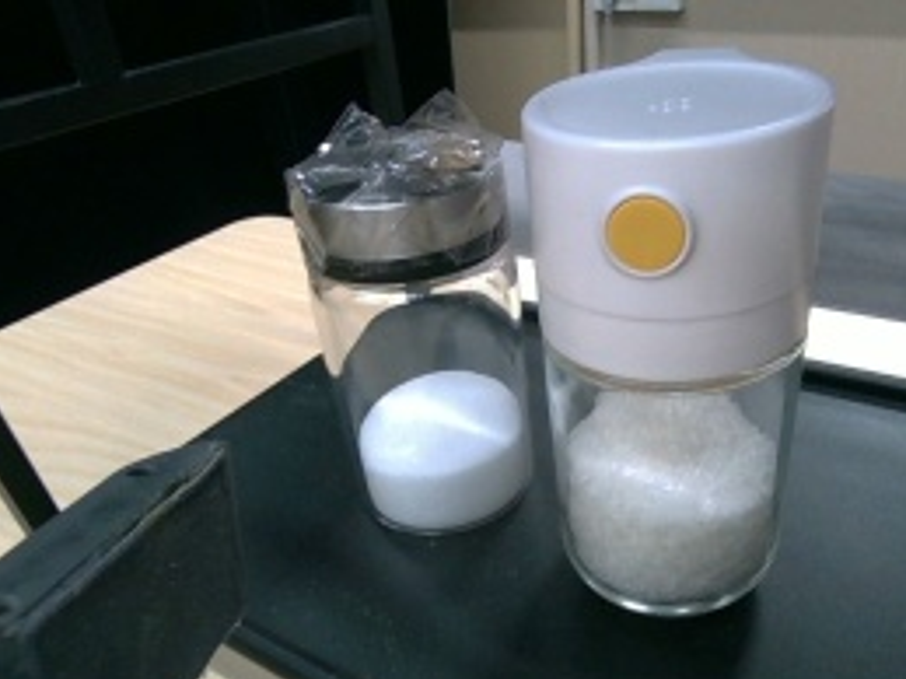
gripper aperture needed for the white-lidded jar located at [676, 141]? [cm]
Around 5.5 cm.

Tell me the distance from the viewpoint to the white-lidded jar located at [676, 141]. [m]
Around 0.127 m.

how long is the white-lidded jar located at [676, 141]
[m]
Around 0.137 m.

